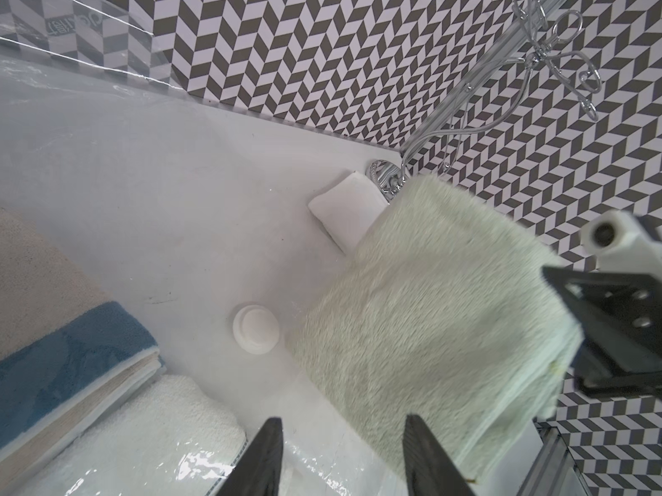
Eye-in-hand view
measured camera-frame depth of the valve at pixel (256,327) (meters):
0.339
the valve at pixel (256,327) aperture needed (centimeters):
5.9
